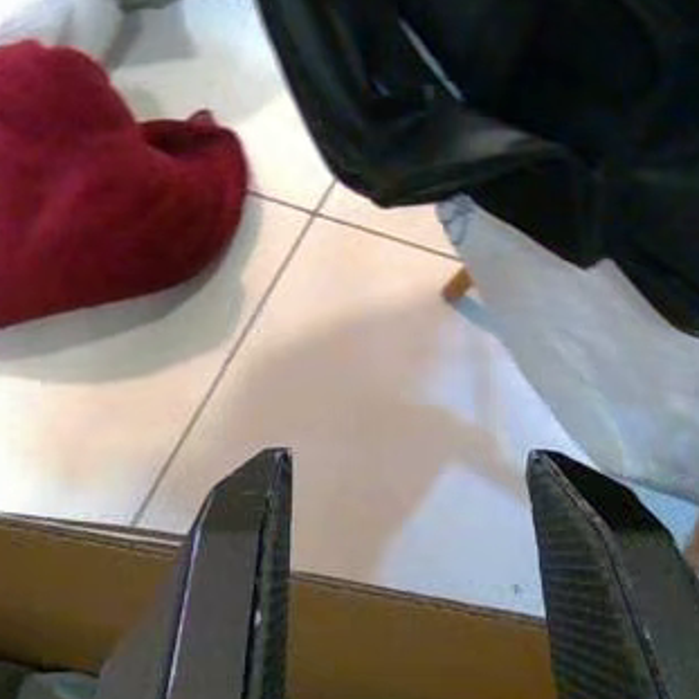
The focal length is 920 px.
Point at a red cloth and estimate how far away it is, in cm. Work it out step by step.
Position in the image: (61, 205)
Opposite edges: (16, 46), (80, 305)
Size in the image = √((80 − 16)² + (305 − 46)²) = 267 px
Real size ≈ 24.1 cm
Depth = focal length × real size ÷ size in the image = 920 × 24.1 ÷ 267 = 83.0 cm
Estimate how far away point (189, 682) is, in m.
0.073
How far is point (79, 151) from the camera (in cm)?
83.0
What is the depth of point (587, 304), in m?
0.541
